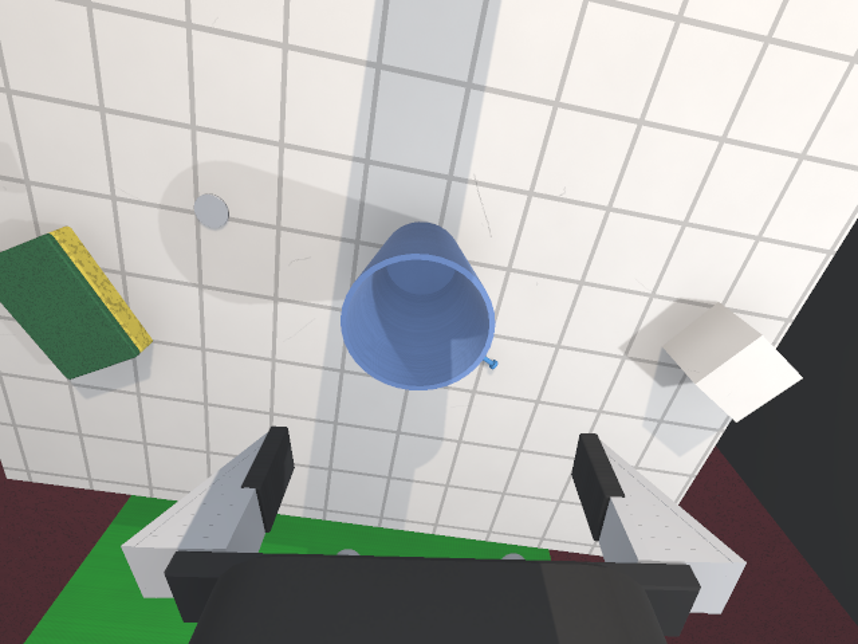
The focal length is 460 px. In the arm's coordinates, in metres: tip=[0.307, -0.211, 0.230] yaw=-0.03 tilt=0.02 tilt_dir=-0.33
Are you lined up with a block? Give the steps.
Block: at (731, 361)
Where the gripper would land: (431, 249)
Error right in the image ≈ 0.200 m
Error up in the image ≈ -0.060 m
Image right, in the arm's axes = (cos(yaw), sin(yaw)) = (cos(-0.03), sin(-0.03)) = (1.000, -0.030)
Image up, in the arm's axes = (-sin(yaw), cos(yaw)) = (0.030, 1.000)
Move = error right × image right + error up × image up = 0.200 × (1.000, -0.030) + (-0.060) × (0.030, 1.000) = (0.198, -0.066) m
New position = tip + move = (0.307, -0.211) + (0.198, -0.066) = (0.505, -0.277) m
Length of the move = √(0.198² + (-0.066)²) = 0.209 m
Lined up (within 0.02 m)? 0.209 ≥ 0.02, so no
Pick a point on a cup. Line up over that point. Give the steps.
Cup: at (418, 311)
Where the gripper would land: (431, 249)
Error right in the image ≈ -0.009 m
Error up in the image ≈ -0.038 m
Image right, in the arm's axes = (cos(yaw), sin(yaw)) = (cos(-0.03), sin(-0.03)) = (1.000, -0.030)
Image up, in the arm's axes = (-sin(yaw), cos(yaw)) = (0.030, 1.000)
Move = error right × image right + error up × image up = -0.009 × (1.000, -0.030) + (-0.038) × (0.030, 1.000) = (-0.010, -0.038) m
New position = tip + move = (0.307, -0.211) + (-0.010, -0.038) = (0.297, -0.249) m
Length of the move = √((-0.010)² + (-0.038)²) = 0.039 m
Lined up before moving (within 0.02 m)? 0.039 ≥ 0.02, so no
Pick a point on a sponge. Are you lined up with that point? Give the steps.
Sponge: at (69, 305)
Where the gripper would land: (431, 249)
Error right in the image ≈ -0.251 m
Error up in the image ≈ -0.038 m
Image right, in the arm's axes = (cos(yaw), sin(yaw)) = (cos(-0.03), sin(-0.03)) = (1.000, -0.030)
Image up, in the arm's axes = (-sin(yaw), cos(yaw)) = (0.030, 1.000)
Move = error right × image right + error up × image up = -0.251 × (1.000, -0.030) + (-0.038) × (0.030, 1.000) = (-0.252, -0.030) m
New position = tip + move = (0.307, -0.211) + (-0.252, -0.030) = (0.055, -0.241) m
Length of the move = √((-0.252)² + (-0.030)²) = 0.254 m
Lined up (within 0.02 m)? 0.254 ≥ 0.02, so no
